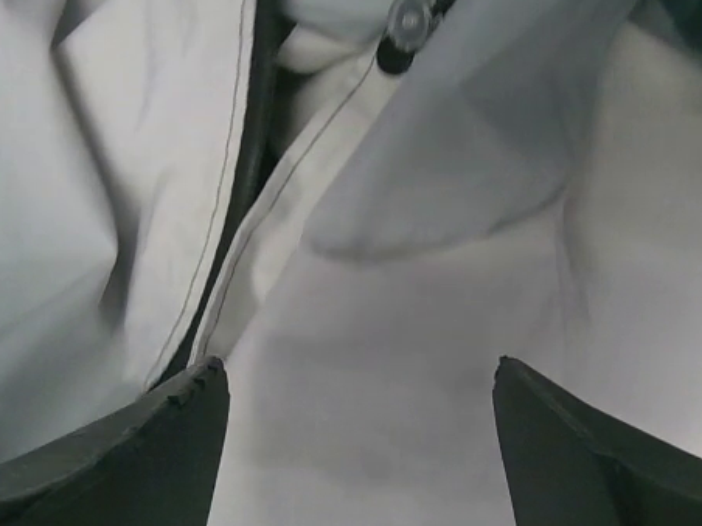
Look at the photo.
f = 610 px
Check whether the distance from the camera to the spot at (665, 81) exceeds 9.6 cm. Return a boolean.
true
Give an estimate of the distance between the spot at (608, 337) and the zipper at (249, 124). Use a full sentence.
In the real scene, the spot at (608, 337) and the zipper at (249, 124) are separated by 13.5 cm, point to point.
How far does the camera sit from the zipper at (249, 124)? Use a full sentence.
The camera sees the zipper at (249, 124) at a depth of 19.8 cm.
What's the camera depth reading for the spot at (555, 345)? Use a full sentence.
From the lens, the spot at (555, 345) is about 19.6 cm away.
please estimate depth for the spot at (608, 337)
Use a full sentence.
The estimated depth of the spot at (608, 337) from the camera is 19.2 cm.
